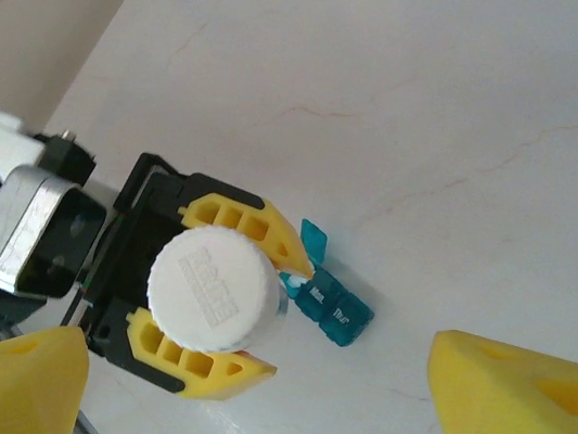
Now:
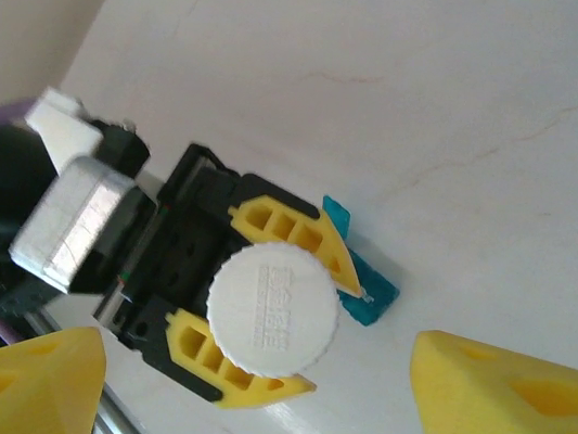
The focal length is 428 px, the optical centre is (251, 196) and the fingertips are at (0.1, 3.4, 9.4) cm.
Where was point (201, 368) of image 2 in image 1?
[162, 361]
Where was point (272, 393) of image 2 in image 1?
[232, 377]
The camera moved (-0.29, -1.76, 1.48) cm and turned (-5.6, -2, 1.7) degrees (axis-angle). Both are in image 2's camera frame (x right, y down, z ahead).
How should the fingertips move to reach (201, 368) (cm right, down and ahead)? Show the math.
Match in image 1: (162, 361)
Lens distortion: small
Without the rotation = (162, 361) rotated by (5.6, 2, -1.7) degrees = (184, 316)
Parallax in y = 316 − 368 = -52 px
Pixels from centre = 316 − 196 = 120 px
Depth = (focal length × move down − pixels from centre × move ahead) / parallax = (428 × (-1.76) − 120 × 1.48) / (-52) = (-753.28 − 177.6) / (-52) = -930.88 / (-52) = 17.9 cm
Right of the camera = (x − centre x) × depth / focal length = (201 − 251) × 17.9 / 428 = -2.1 cm
Down from the camera = (y − centre y) × depth / focal length = (368 − 196) × 17.9 / 428 = 7.2 cm
Offset = (right, down, depth) − fingertips = (-2.1, 7.2, 17.9) − (0.1, 3.4, 9.4) = (-2.2, 3.8, 8.5) cm
If I closed now, would that point be between the fingertips? no
